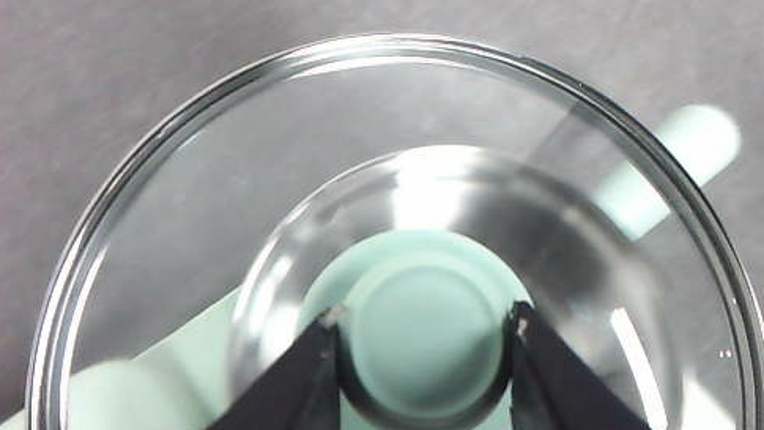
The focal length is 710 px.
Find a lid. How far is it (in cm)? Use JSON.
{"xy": [240, 210], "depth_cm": 40.1}
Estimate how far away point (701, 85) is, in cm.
45.8
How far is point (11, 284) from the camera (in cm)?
38.4
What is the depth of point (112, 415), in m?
0.28
